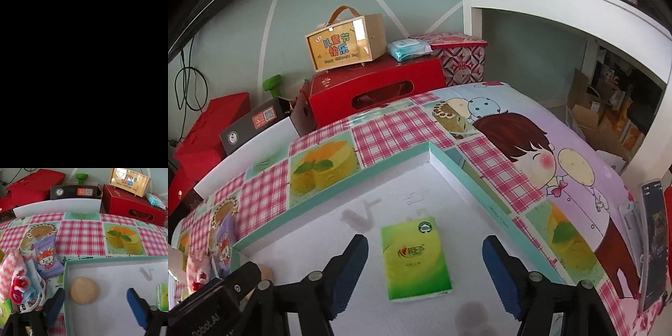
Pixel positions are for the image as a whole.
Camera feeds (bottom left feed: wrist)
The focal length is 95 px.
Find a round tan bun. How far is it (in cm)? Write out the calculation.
Pixel: (84, 290)
Edges: (71, 287), (98, 295)
Size in pixels = √((98 − 71)² + (295 − 287)²) = 28 px
Physical size ≈ 4.9 cm
Depth = focal length × physical size / size in pixels = 95 × 4.9 / 28 = 16.6 cm
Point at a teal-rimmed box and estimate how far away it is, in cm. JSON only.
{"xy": [127, 259], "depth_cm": 19.1}
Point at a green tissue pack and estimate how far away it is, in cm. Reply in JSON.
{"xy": [163, 297], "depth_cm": 15.5}
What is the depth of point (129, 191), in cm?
36.7
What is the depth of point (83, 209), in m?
0.32
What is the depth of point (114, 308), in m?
0.16
